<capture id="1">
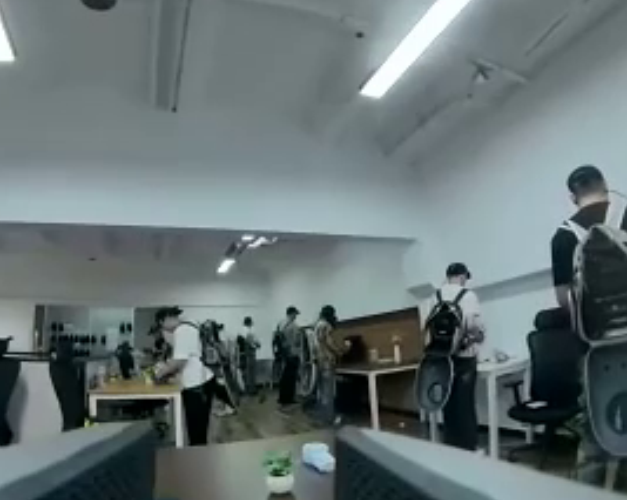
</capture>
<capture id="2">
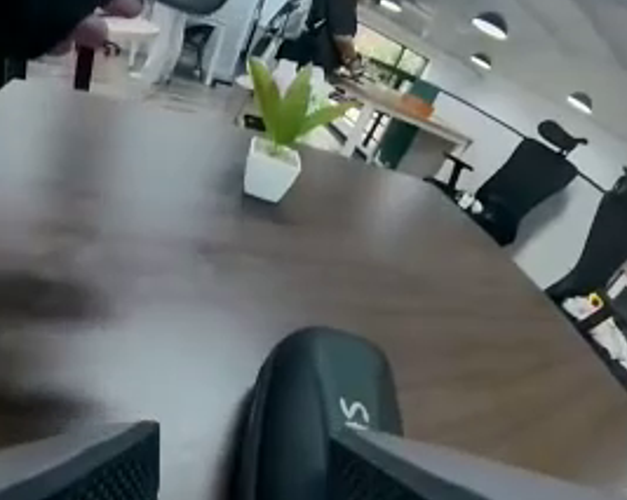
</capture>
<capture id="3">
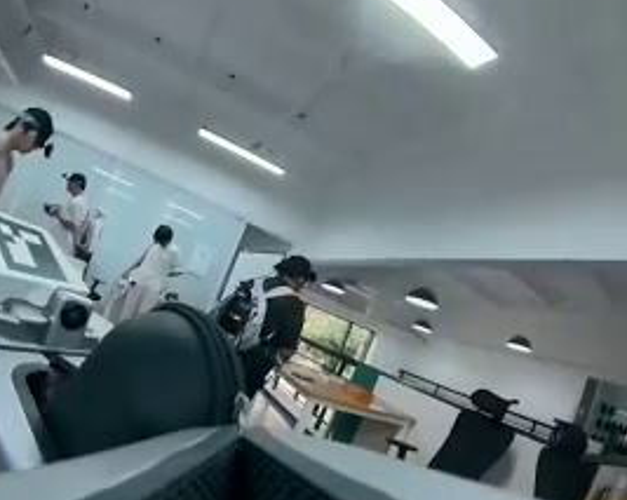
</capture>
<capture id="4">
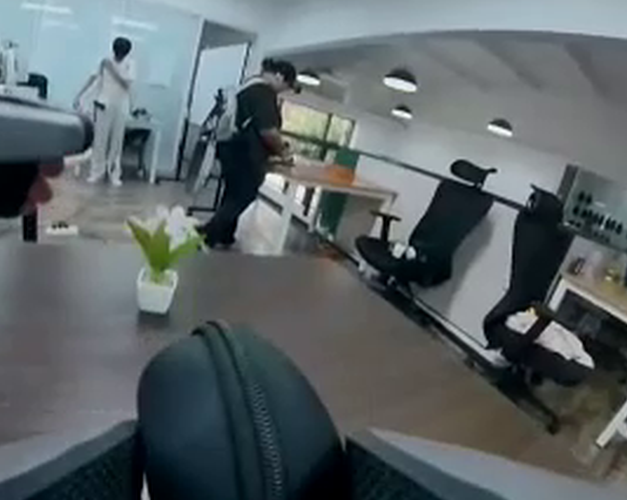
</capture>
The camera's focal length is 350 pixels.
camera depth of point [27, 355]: 0.30 meters.
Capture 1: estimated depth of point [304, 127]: 3.76 meters.
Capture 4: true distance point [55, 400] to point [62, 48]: 5.07 meters.
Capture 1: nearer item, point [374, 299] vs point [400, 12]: Point [400, 12].
